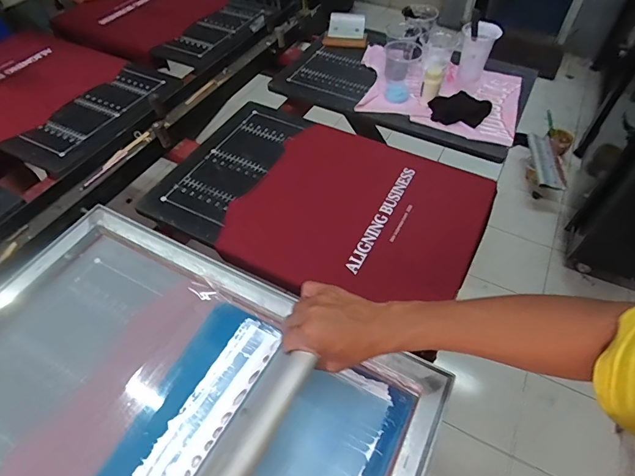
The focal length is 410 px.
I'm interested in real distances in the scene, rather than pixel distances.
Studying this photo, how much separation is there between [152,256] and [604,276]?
152.7 cm

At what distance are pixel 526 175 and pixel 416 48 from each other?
1092mm

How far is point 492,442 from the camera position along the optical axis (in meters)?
1.229

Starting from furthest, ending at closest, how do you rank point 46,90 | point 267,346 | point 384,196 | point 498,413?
1. point 498,413
2. point 46,90
3. point 384,196
4. point 267,346

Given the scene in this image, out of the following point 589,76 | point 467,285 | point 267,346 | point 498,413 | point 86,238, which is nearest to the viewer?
point 267,346

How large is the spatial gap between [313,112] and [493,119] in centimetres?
42.3

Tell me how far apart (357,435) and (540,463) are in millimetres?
964

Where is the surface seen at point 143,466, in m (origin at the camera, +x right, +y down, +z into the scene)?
(-0.215, 0.282, 0.512)

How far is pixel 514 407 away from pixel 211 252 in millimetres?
996

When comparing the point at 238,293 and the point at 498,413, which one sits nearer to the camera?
the point at 238,293

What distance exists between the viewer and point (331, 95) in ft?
3.254

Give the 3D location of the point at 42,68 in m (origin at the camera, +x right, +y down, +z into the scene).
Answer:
(-0.697, -0.429, 1.052)

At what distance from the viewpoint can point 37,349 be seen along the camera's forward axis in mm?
610

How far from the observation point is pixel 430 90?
0.938 m

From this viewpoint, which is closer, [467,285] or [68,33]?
[68,33]

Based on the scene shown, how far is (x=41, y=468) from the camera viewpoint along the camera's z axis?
0.516 meters

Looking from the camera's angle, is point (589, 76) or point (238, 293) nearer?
point (238, 293)

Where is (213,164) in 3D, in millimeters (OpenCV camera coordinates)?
(-214, -150, 852)

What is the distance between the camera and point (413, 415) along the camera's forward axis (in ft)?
1.730

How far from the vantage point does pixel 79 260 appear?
2.271 feet

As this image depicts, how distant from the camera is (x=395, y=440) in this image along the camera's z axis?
1.751ft

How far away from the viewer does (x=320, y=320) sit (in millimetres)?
438

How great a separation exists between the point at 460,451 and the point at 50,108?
1.449 m
